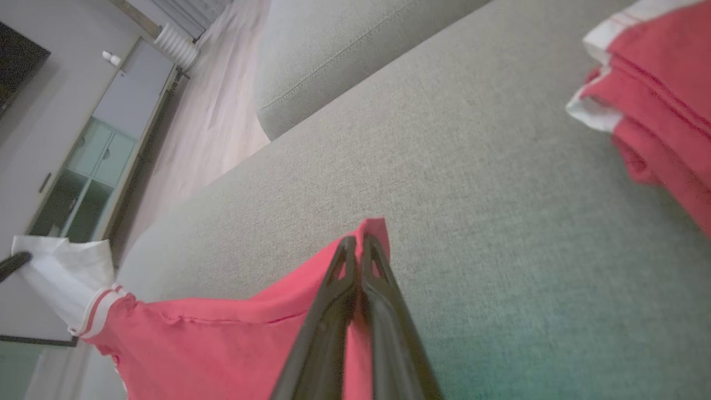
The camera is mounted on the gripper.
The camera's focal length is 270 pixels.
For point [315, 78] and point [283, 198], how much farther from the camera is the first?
7.5 in
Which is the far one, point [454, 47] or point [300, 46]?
point [300, 46]
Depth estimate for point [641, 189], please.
4.8 in
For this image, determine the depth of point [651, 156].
3.7 in
